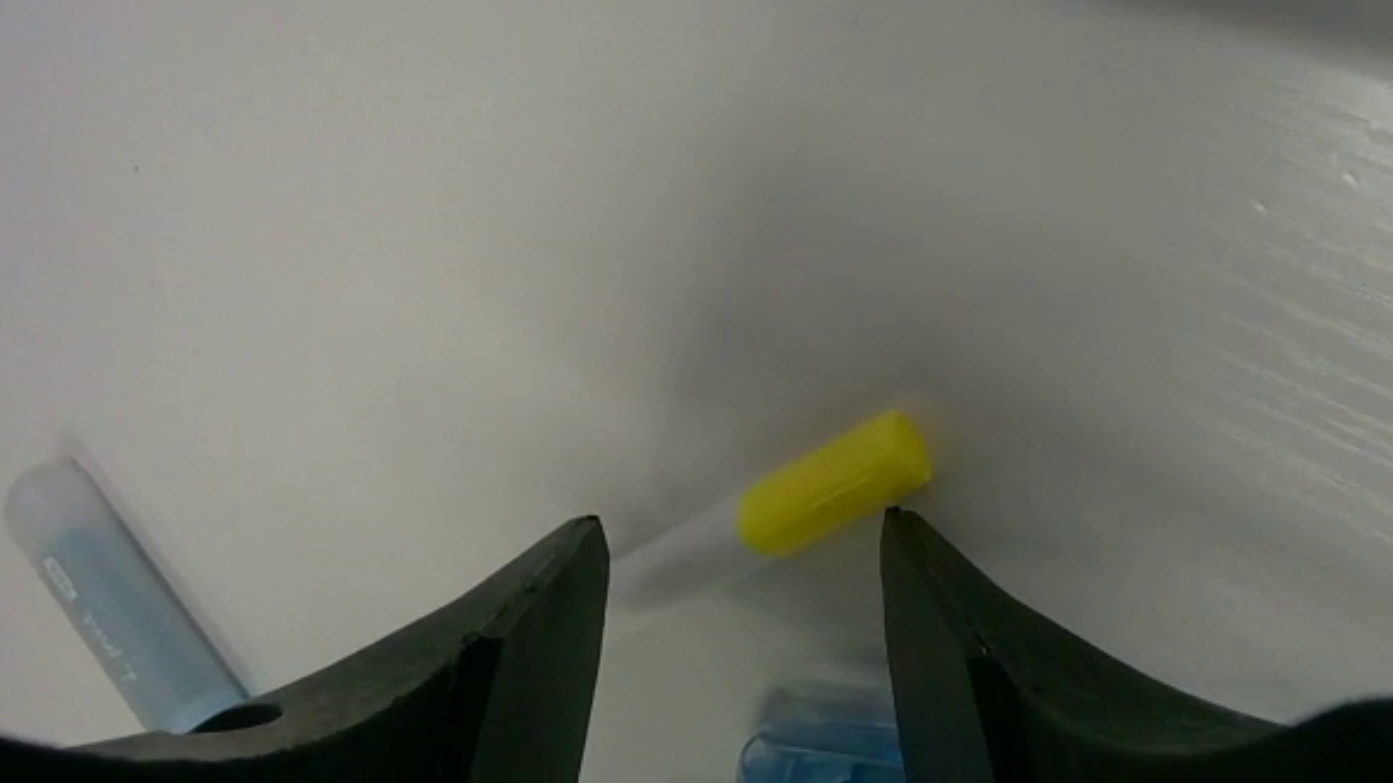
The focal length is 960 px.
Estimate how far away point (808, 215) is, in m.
0.150
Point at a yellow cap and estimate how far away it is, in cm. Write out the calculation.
Location: (876, 463)
Edges: (741, 532), (925, 440)
Span in the image = √((925 - 741)² + (532 - 440)²) = 206 px
True span ≈ 3.4 cm
Distance from the camera = focal length × true span / span in the image = 960 × 3.4 / 206 = 15.8 cm
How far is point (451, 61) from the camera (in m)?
0.172
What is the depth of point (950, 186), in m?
0.140
